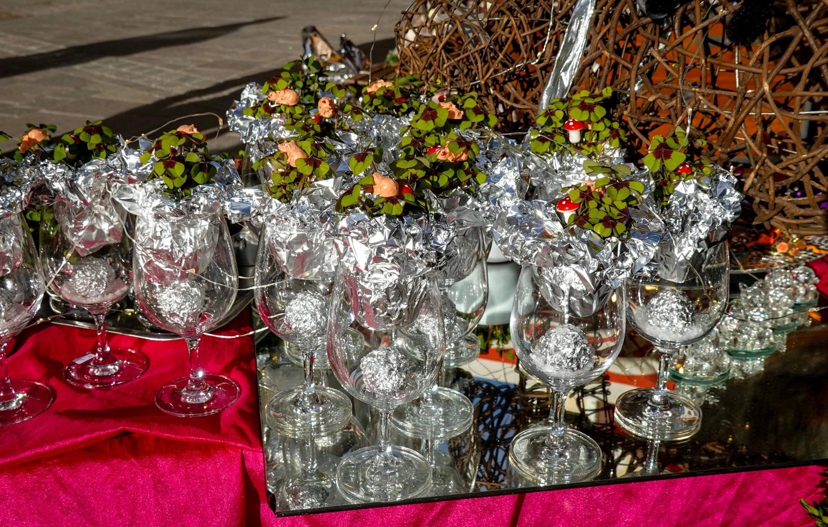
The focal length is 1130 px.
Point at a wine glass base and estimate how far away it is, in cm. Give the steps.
Pixel: (383, 475)
Edges: (336, 476), (431, 473)
Size in the image = √((431 − 336)² + (476 − 473)²) = 95 px
True size ≈ 7.2 cm
Distance = focal length × true size / size in the image = 1130 × 7.2 / 95 = 85.6 cm
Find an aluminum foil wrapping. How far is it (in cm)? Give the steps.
Pixel: (574, 253)
Edges: (495, 239), (647, 266)
Size in the image = √((647 − 495)² + (266 − 239)²) = 154 px
True size ≈ 11.3 cm
Distance = focal length × true size / size in the image = 1130 × 11.3 / 154 = 82.9 cm
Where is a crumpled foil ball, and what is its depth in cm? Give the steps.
Pixel: (563, 350)
Edges: (531, 351), (594, 350)
Size in the image = √((594 − 531)² + (351 − 350)²) = 63 px
True size ≈ 4.8 cm
Distance = focal length × true size / size in the image = 1130 × 4.8 / 63 = 86.1 cm
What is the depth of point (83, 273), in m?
0.99
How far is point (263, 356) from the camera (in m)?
1.03
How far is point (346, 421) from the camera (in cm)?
93.4
